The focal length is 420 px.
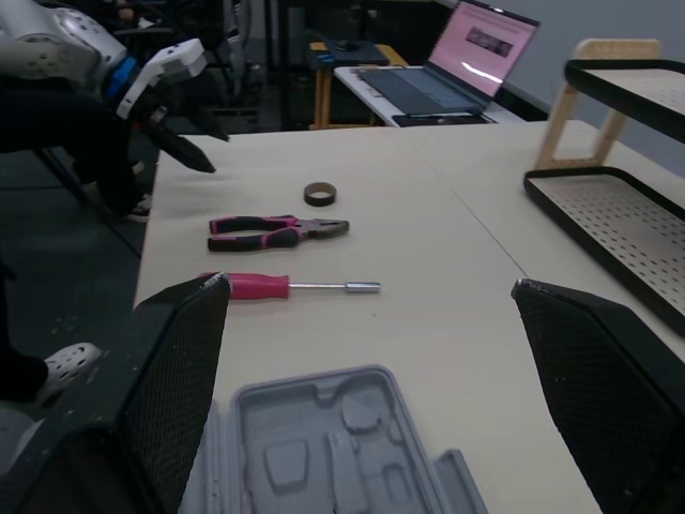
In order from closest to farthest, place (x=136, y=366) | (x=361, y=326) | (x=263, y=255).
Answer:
1. (x=136, y=366)
2. (x=361, y=326)
3. (x=263, y=255)

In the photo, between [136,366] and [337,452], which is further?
[337,452]

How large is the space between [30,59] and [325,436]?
0.442m

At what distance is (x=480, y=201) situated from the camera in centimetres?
54.9

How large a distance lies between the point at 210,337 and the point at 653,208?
1.989 feet

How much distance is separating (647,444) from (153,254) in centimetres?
45.3

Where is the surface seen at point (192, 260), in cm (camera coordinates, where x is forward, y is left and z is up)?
(43.4, 15.5, 0.1)

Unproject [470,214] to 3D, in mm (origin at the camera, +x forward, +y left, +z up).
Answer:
(523, -160, 59)

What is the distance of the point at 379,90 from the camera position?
1067 mm

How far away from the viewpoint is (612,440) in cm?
6.9

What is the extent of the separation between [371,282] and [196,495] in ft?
0.744

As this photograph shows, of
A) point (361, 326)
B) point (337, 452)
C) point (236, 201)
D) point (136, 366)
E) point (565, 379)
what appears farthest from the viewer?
point (236, 201)

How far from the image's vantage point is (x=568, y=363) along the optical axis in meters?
0.081

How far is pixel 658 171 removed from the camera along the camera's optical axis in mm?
632

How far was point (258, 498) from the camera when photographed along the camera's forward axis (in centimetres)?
25.1

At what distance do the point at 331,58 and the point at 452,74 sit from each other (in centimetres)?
46.7

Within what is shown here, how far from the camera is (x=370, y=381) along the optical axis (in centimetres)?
31.4

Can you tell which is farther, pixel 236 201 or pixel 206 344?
pixel 236 201

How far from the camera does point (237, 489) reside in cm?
24.8

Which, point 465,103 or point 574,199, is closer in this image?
point 574,199

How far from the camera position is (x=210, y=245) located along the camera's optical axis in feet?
1.432

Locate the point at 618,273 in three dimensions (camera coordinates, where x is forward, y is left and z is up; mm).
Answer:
(432, -287, -12)

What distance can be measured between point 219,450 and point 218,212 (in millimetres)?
303
